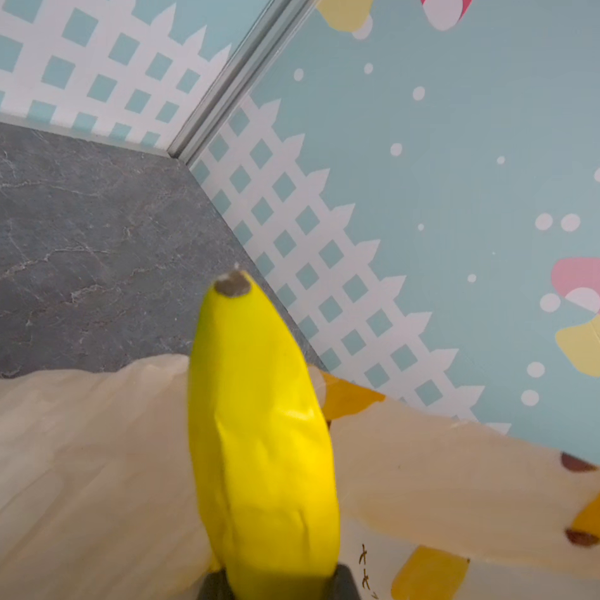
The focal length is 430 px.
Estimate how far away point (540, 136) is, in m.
0.50
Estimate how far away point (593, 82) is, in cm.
47.0
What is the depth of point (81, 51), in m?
0.45
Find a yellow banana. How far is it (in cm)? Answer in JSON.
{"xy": [257, 427], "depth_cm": 7.4}
